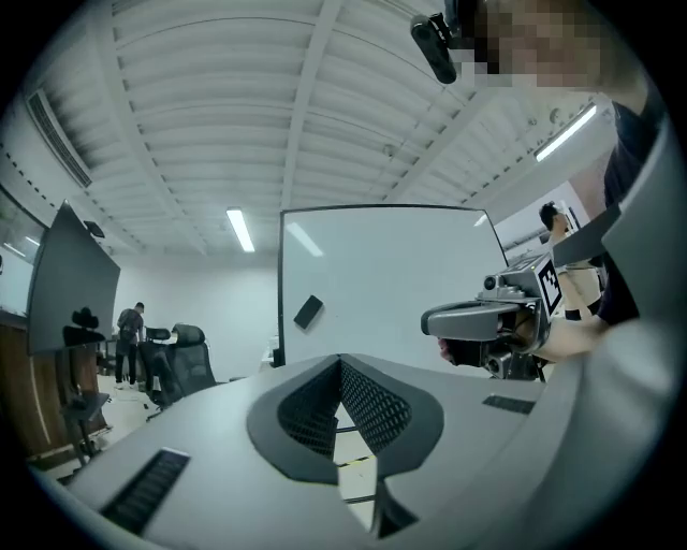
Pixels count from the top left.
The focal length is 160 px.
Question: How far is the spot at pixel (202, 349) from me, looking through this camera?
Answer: 109.6 cm

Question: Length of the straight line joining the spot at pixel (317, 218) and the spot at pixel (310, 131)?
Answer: 136.4 cm

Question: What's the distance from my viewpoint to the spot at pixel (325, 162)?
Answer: 174.5 cm

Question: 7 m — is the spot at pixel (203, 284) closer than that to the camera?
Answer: yes

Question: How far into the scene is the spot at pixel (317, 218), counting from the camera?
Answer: 69.6 cm

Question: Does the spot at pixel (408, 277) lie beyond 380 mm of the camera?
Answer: yes

